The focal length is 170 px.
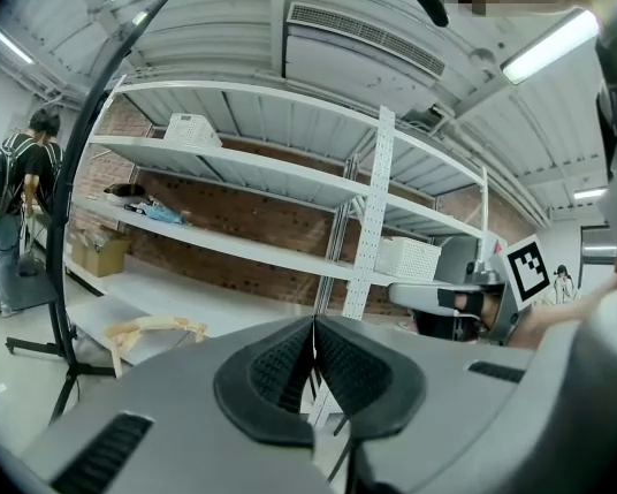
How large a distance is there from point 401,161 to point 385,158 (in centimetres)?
45.0

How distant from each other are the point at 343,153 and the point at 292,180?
58.5 cm

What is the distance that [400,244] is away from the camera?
2.762 feet

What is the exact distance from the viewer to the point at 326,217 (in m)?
1.440

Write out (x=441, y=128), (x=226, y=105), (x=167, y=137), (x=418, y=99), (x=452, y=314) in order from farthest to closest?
1. (x=441, y=128)
2. (x=418, y=99)
3. (x=226, y=105)
4. (x=167, y=137)
5. (x=452, y=314)

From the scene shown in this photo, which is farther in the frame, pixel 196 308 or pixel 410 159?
pixel 410 159

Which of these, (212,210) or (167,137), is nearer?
(167,137)

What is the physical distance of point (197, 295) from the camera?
3.314 ft

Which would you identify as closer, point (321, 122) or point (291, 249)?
point (321, 122)

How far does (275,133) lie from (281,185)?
0.458m

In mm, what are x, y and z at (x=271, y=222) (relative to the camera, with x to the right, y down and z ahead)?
(-304, -195, 1381)

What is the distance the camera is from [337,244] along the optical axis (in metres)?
1.372

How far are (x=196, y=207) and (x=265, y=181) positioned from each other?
0.696 meters

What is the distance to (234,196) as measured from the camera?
1.327m

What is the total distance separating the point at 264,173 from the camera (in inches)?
36.08

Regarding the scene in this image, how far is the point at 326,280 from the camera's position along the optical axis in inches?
53.74

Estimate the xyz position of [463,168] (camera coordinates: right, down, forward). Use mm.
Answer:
(1073, -527, 880)

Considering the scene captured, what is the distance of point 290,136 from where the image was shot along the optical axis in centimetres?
115.3

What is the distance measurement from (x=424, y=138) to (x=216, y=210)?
2.096 m

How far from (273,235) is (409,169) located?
47.71 inches

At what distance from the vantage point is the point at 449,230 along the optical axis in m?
1.012

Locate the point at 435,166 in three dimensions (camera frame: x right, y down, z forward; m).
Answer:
(0.909, -0.566, 0.988)

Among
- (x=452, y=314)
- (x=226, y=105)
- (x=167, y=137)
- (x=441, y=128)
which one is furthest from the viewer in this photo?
(x=441, y=128)
